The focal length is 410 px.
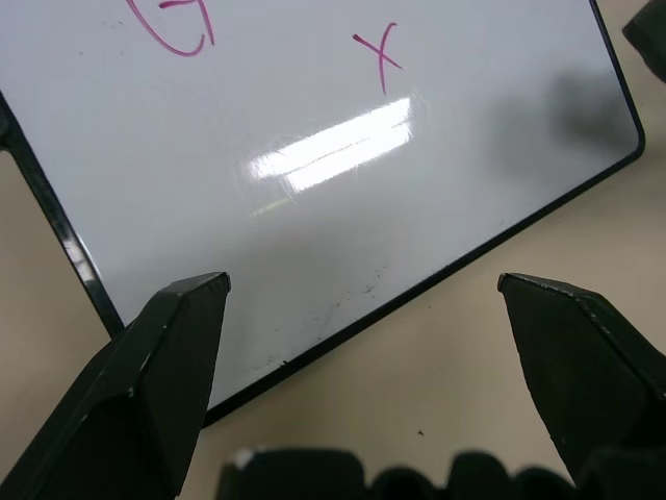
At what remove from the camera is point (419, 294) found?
0.166 metres

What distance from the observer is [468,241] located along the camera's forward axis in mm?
176

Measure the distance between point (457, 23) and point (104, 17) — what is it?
0.145m

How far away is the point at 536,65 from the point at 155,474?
0.228 metres

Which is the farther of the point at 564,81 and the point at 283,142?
the point at 564,81

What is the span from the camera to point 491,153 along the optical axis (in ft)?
0.612

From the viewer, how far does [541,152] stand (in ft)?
0.647

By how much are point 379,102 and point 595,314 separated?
12.3 cm

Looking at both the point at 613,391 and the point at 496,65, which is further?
the point at 496,65

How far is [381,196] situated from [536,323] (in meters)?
0.089

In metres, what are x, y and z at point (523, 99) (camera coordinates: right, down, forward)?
(0.092, -0.073, 0.196)

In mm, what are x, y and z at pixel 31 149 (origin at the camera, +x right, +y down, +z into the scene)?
(-86, -29, 116)

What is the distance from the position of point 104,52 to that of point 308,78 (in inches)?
2.70

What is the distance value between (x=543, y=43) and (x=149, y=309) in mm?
224

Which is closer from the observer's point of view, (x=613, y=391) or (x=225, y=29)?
(x=613, y=391)

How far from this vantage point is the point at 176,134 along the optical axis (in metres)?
0.135

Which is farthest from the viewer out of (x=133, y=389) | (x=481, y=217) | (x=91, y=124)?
(x=481, y=217)

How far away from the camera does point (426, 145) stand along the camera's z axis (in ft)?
0.573

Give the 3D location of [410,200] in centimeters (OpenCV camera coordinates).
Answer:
(3.2, -2.1, 16.9)

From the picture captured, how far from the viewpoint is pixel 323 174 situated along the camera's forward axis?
156 millimetres

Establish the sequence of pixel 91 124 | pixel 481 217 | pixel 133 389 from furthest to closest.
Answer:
1. pixel 481 217
2. pixel 91 124
3. pixel 133 389

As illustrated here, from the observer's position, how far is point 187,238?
0.134m

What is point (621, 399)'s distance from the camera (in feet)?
0.207
